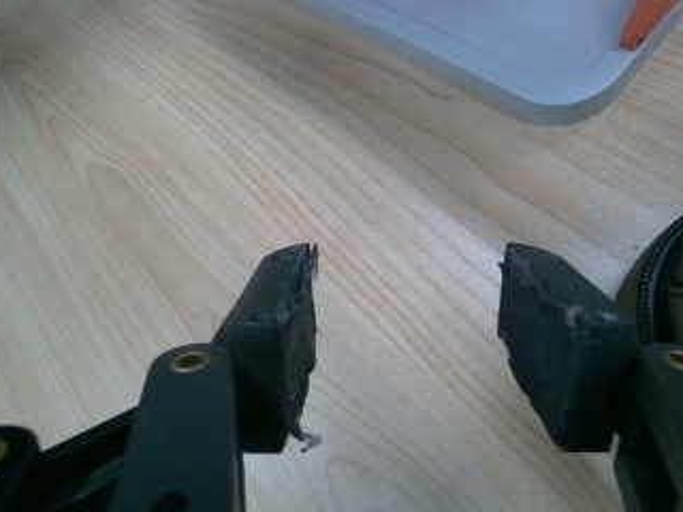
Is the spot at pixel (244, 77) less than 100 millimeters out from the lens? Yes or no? No
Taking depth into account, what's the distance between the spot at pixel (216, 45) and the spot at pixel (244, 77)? 33 millimeters
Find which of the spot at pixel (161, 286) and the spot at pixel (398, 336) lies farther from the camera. The spot at pixel (161, 286)
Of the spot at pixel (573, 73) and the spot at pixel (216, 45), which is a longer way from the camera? The spot at pixel (216, 45)
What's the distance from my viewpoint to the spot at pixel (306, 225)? 190 millimeters
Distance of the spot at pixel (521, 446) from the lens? 135 millimeters
